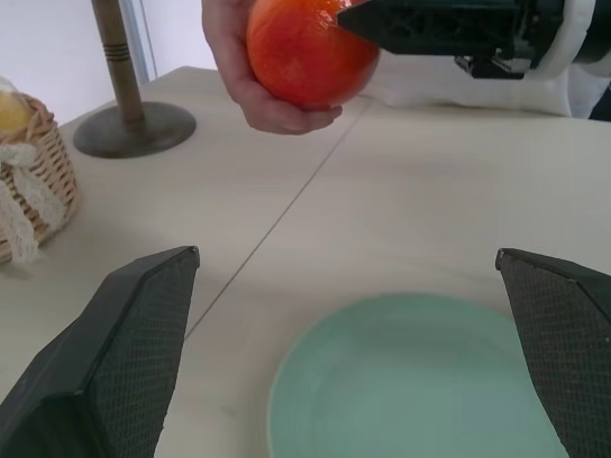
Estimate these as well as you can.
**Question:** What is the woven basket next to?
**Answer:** It is next to the pole with the round base.

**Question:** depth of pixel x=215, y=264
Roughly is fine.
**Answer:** 39cm from the camera.

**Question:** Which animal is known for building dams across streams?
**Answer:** The beaver

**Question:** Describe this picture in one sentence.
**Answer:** A hand and a dark gripper hold a round red fruit above a pale table with a green plate, a woven basket and a pole on a round base.

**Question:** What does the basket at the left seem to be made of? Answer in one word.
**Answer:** Wicker

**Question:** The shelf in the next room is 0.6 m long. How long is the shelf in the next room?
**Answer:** 0.6 m

